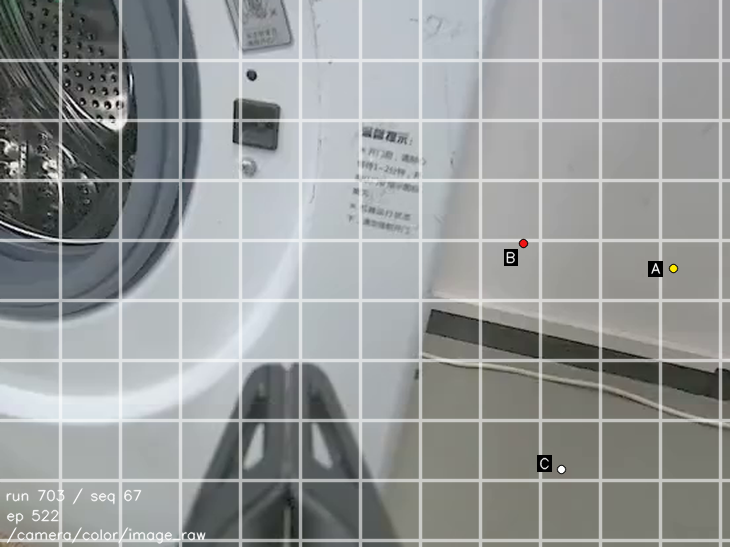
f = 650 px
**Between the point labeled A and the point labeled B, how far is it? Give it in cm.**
17.7 cm.

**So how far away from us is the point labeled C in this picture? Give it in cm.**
78.8 cm.

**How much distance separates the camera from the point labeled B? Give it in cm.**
87.5 cm.

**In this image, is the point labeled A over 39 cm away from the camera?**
Yes.

